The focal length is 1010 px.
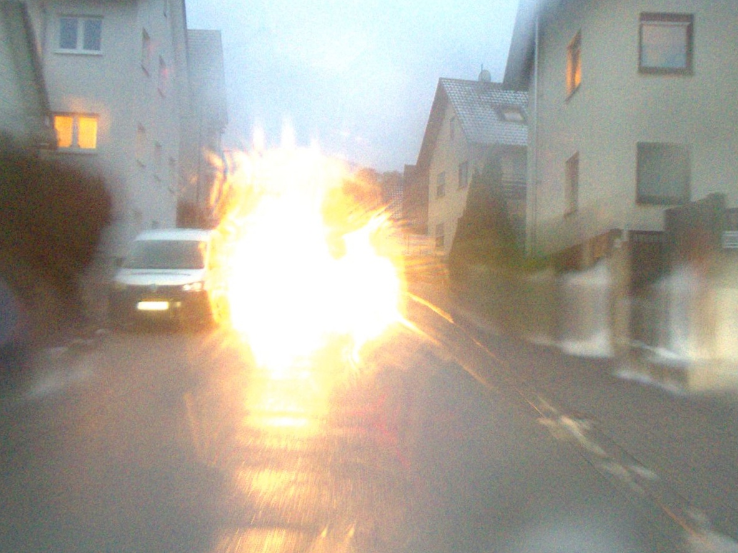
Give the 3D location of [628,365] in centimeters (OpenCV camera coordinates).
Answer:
(320, 104, 1242)

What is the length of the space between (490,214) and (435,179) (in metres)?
15.0

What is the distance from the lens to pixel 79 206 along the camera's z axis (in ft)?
71.1

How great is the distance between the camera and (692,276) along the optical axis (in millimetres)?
14521

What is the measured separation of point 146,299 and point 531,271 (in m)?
9.54

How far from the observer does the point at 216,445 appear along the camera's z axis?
8047 mm

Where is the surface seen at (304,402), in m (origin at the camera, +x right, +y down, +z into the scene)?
(-0.63, 1.17, 9.93)

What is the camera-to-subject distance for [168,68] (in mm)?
37348

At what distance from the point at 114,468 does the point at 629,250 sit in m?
16.5

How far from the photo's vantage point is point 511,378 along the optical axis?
11.8m

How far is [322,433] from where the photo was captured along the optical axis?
333 inches

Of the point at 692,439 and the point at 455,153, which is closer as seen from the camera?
the point at 692,439

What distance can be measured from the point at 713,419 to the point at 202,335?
1096cm

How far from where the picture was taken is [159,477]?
6.96 metres

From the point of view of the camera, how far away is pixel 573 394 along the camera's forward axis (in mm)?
10303

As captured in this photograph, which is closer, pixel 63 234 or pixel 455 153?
pixel 63 234

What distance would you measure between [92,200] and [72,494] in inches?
676

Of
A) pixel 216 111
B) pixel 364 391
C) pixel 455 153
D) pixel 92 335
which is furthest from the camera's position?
pixel 216 111

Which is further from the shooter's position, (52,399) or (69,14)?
(69,14)

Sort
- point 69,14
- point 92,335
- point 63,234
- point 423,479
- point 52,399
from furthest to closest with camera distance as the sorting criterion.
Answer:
point 69,14, point 63,234, point 92,335, point 52,399, point 423,479

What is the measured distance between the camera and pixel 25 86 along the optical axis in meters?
23.9

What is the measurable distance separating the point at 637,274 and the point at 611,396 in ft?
29.9

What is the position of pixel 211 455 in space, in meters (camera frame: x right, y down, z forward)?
(-1.15, 1.25, 7.45)
